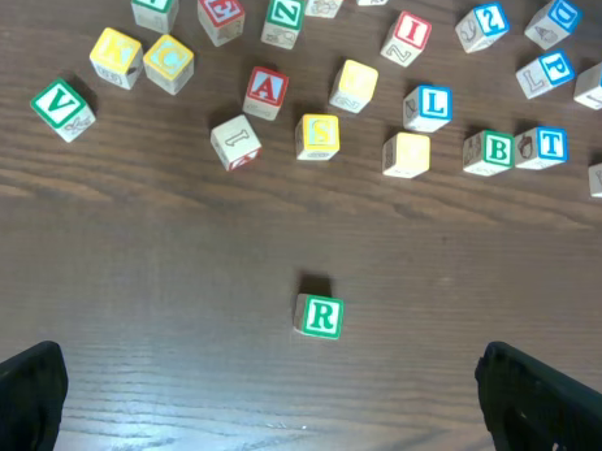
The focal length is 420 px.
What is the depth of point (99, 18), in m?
0.361
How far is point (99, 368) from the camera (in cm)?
32.0
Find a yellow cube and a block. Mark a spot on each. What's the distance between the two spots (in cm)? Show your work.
Yellow cube: pixel (408, 146), depth ≈ 35.5 cm
Block: pixel (168, 59), depth ≈ 33.3 cm
Offset in the image plane ≈ 20.8 cm
Depth offset = 35.5 - 33.3 = 2.2 cm
Straight-line distance = √(offset in the image plane² + depth offset²) = √(20.8² + 2.2²) = 20.9 cm
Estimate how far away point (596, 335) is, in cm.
39.1
